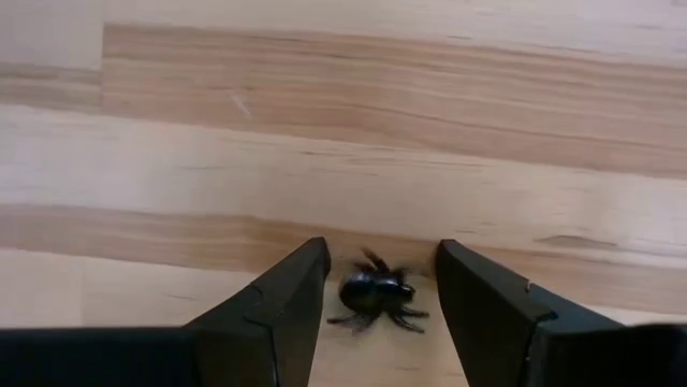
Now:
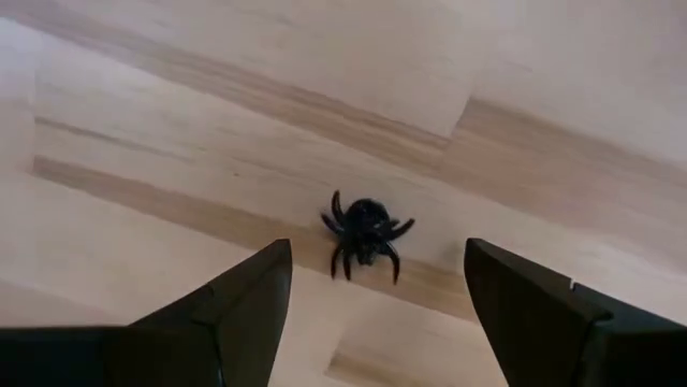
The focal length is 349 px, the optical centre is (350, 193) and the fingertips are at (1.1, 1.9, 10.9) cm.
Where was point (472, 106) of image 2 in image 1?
[111, 32]
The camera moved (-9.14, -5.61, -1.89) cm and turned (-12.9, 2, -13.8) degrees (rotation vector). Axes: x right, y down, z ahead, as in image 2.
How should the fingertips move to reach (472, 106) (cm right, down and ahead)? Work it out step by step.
Same point in image 1: (111, 32)
Lens distortion: small
Without the rotation = (111, 32) rotated by (12.9, -2, 13.8) degrees = (115, -151)
Disparity in x = 115 - 472 = -357 px
Pixels from centre = 115 - 350 = -235 px
Depth = (focal length × move right - pixels from centre × move ahead) / disparity = (349 × (-9.14) - (-235) × (-1.89)) / (-357) = (-3189.86 - 444.15) / (-357) = -3634.01 / (-357) = 10.2 cm
Right of the camera = (x - centre x) × depth / focal length = (472 - 350) × 10.2 / 349 = 3.6 cm
Down from the camera = (y - centre y) × depth / focal length = (106 - 193) × 10.2 / 349 = -2.5 cm
Offset = (right, down, depth) - fingertips = (3.6, -2.5, 10.2) - (1.1, 1.9, 10.9) = (2.5, -4.4, -0.7) cm
Would the fingertips close on that exact spot? no
